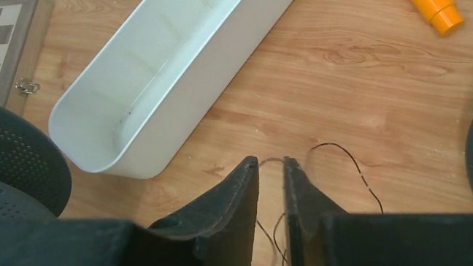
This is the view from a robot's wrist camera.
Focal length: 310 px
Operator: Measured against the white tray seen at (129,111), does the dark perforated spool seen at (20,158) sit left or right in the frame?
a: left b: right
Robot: a: left
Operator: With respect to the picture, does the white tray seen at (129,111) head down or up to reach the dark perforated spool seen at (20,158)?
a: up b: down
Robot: b: down
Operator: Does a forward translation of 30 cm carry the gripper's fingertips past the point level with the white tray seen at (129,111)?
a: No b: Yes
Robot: b: Yes
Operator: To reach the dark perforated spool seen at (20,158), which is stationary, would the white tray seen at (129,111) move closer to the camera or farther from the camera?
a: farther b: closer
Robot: b: closer
